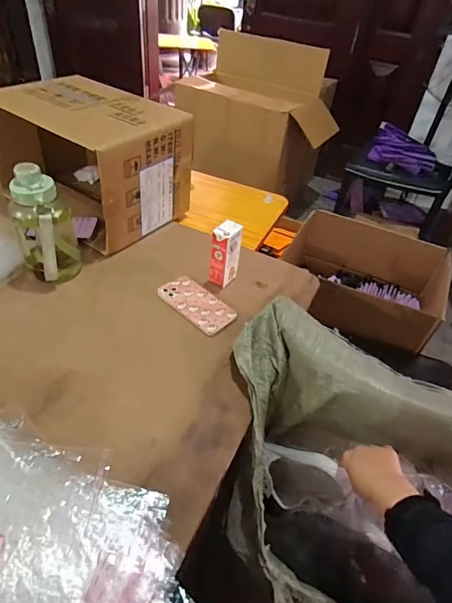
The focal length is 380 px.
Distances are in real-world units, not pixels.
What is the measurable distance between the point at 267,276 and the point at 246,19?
6.576ft

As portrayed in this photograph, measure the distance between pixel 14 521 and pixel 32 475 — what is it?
55 millimetres

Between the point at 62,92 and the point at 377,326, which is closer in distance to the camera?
the point at 62,92

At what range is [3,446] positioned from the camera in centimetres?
46.7

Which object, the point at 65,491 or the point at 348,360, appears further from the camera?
the point at 348,360

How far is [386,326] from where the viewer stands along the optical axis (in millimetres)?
1042

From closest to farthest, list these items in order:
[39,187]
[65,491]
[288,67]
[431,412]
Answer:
[65,491] < [431,412] < [39,187] < [288,67]

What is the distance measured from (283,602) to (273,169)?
1649 mm

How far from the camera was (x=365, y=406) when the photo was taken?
570mm

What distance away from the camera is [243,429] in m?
0.588

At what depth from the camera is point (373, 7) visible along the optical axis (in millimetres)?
1940

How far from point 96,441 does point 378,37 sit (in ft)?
7.599

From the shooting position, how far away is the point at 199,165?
189.5 cm

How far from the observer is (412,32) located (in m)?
1.905

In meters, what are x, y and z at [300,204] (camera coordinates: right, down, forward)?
(0.427, -0.549, 2.202)

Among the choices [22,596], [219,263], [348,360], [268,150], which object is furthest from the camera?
[268,150]

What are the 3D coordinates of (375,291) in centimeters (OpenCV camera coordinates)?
(51.2, -3.3, 131.2)

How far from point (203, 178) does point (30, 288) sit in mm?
573

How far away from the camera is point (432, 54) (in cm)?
189.7

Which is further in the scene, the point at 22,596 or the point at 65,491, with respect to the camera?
the point at 65,491

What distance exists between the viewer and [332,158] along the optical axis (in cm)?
243.1

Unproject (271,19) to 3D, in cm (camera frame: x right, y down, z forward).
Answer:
(25.0, -152.9, 213.7)

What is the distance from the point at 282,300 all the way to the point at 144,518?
41.0 cm
